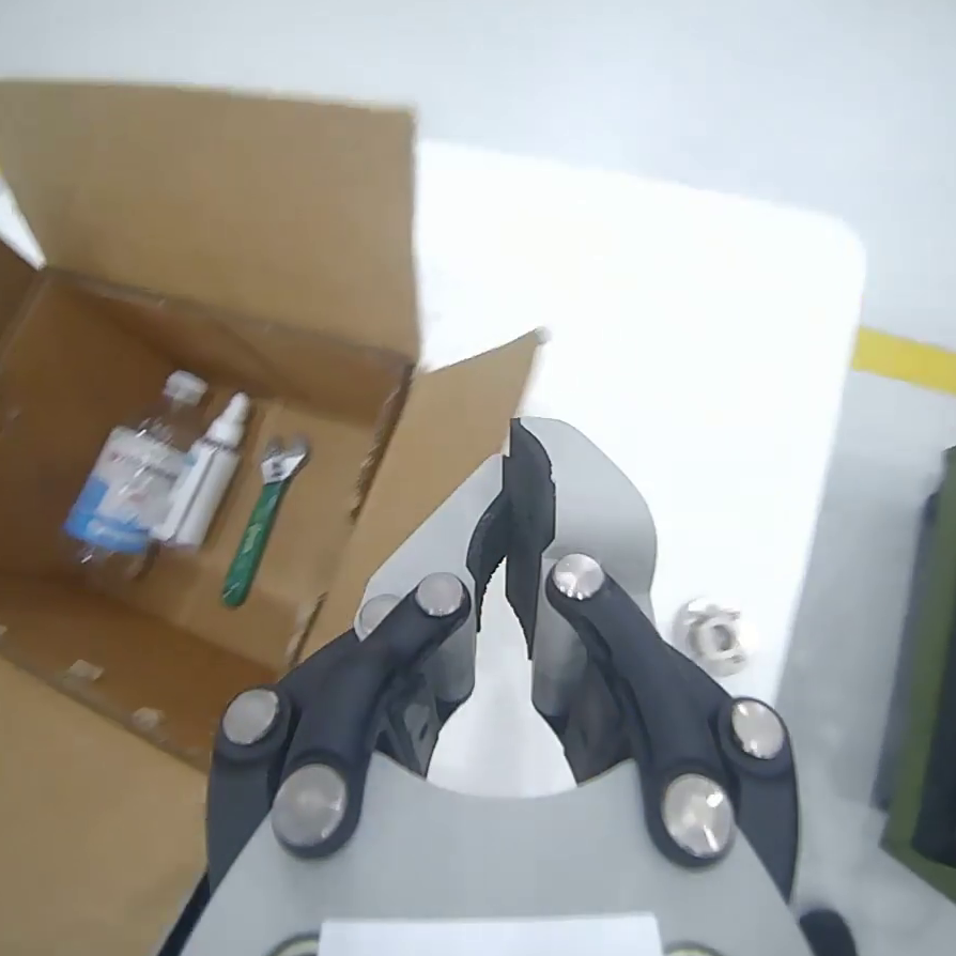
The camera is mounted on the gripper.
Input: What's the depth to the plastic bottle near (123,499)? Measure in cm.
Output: 39.8
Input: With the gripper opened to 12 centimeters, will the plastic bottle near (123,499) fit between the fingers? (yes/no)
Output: Yes.
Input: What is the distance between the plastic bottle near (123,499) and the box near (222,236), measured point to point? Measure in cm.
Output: 24.6
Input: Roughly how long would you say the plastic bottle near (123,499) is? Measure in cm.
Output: 19.0
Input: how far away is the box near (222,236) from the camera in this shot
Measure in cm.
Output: 28.1
